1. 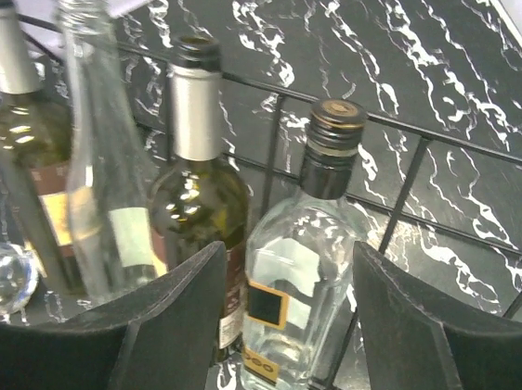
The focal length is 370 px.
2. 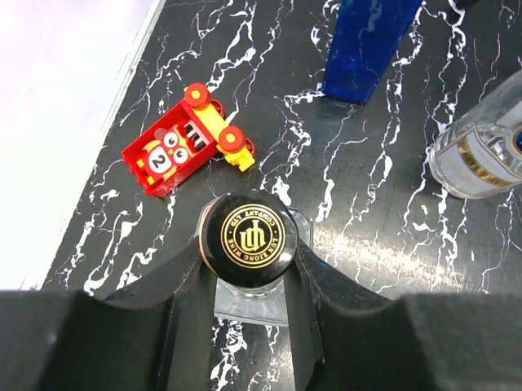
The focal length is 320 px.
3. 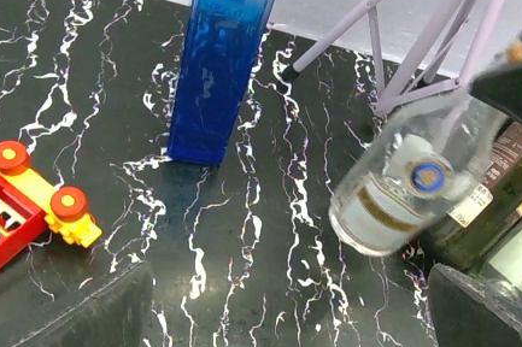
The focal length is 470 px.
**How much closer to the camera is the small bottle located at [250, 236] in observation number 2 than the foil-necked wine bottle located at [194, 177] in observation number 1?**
0.121 meters

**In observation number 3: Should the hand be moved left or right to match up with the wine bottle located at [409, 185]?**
right

